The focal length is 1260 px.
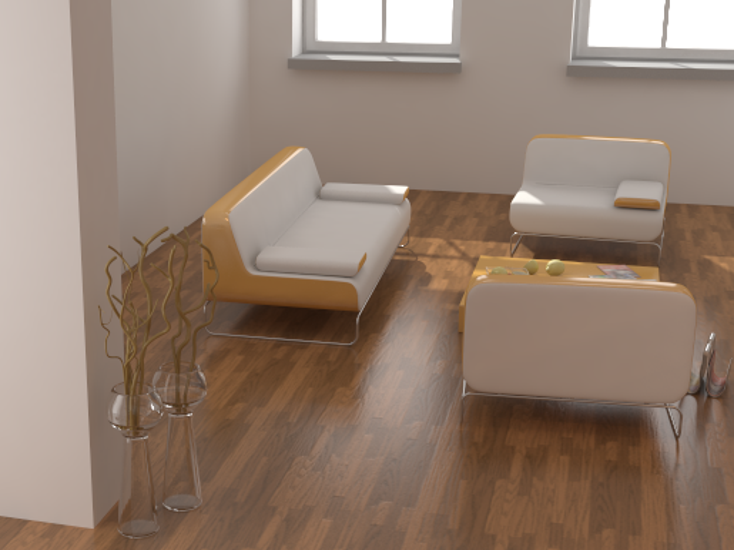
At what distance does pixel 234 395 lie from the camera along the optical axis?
5.75 meters

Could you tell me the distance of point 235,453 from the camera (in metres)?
5.13

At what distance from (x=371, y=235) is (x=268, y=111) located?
3.22 metres

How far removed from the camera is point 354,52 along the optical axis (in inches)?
401

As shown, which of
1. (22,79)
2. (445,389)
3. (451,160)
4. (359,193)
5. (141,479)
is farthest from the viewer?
(451,160)

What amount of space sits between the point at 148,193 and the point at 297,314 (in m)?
1.62

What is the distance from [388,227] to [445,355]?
132cm

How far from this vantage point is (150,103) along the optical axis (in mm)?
7880

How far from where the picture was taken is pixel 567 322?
208 inches

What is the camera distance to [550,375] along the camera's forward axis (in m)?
5.35

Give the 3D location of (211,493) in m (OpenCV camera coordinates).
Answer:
(-0.59, 0.83, 4.77)

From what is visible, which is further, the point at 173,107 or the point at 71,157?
the point at 173,107

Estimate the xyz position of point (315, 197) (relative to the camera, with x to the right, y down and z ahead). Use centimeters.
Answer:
(-33, -49, 803)

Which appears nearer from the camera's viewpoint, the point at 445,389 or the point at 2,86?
the point at 2,86

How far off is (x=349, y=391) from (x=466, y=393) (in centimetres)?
65

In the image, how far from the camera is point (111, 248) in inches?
159

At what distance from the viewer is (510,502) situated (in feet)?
15.7

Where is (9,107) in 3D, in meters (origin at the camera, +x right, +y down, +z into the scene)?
(-1.18, -0.55, 4.08)

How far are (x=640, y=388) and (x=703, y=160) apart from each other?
15.2 feet

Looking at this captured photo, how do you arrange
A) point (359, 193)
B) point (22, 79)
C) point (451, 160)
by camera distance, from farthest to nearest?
point (451, 160), point (359, 193), point (22, 79)

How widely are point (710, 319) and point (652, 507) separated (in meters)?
2.41

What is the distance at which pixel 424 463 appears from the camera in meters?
5.10

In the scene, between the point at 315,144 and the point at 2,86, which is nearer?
the point at 2,86
